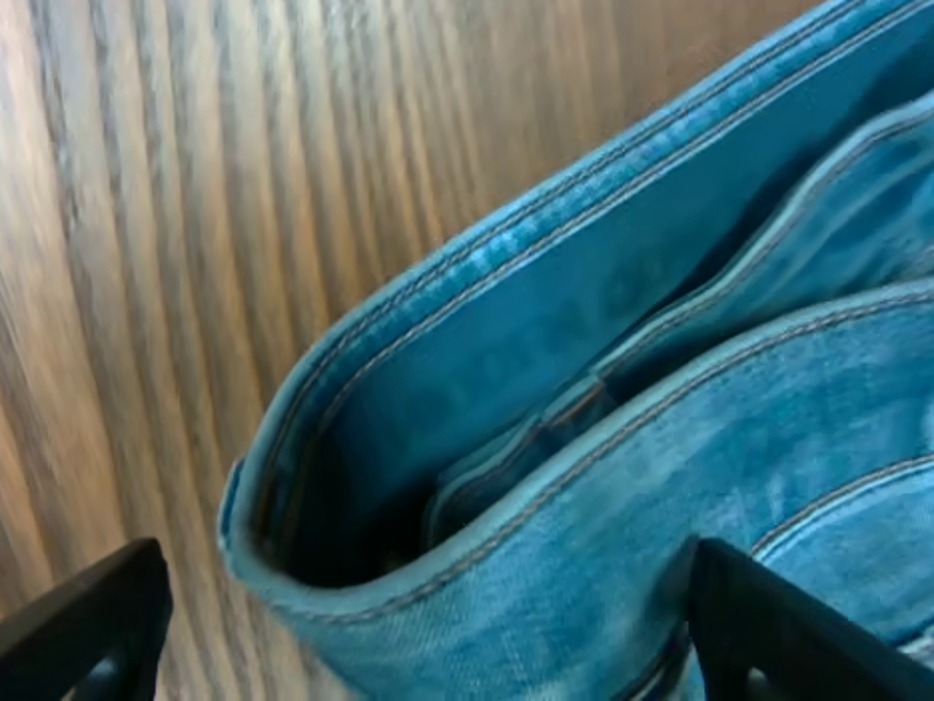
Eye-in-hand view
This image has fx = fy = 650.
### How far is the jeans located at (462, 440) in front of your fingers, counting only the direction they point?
2.6 centimetres.

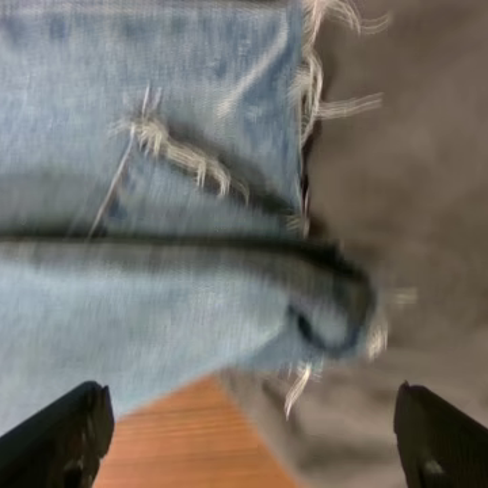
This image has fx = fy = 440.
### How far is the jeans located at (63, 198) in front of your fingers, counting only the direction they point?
8.9 centimetres.

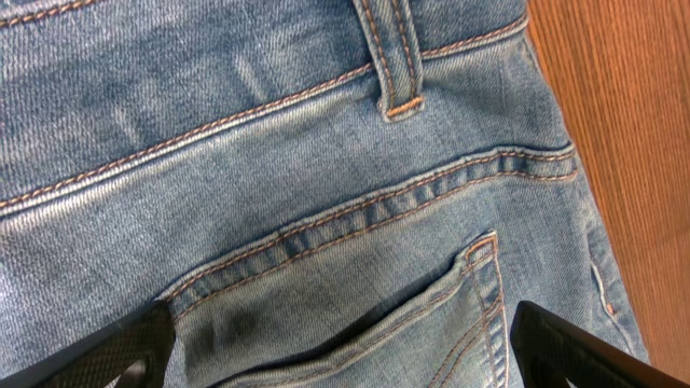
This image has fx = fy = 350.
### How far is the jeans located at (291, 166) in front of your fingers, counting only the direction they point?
3.7 centimetres.

